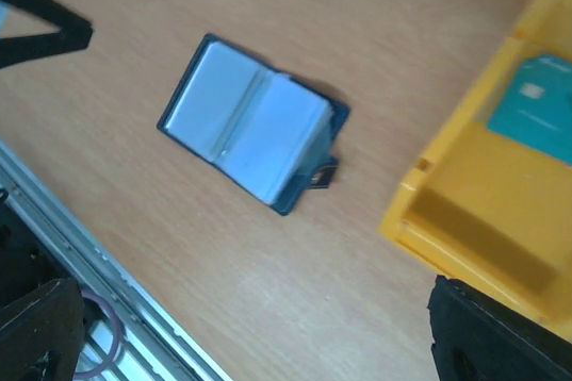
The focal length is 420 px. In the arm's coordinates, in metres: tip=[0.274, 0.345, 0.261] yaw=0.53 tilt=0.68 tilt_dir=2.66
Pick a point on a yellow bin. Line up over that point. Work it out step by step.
Yellow bin: at (486, 209)
Where the gripper would land: (378, 235)
Error right in the picture ≈ 0.071 m
Error up in the picture ≈ 0.019 m
Picture right, in the arm's axes = (cos(yaw), sin(yaw)) = (cos(0.53), sin(0.53)) = (0.863, 0.506)
Picture up, in the arm's axes = (-sin(yaw), cos(yaw)) = (-0.506, 0.863)
Move = error right × picture right + error up × picture up = 0.071 × (0.863, 0.506) + 0.019 × (-0.506, 0.863) = (0.052, 0.052) m
New position = tip + move = (0.274, 0.345) + (0.052, 0.052) = (0.326, 0.397) m
Distance to move = √(0.052² + 0.052²) = 0.074 m
Lined up to begin with (within 0.02 m)? 0.074 ≥ 0.02, so no
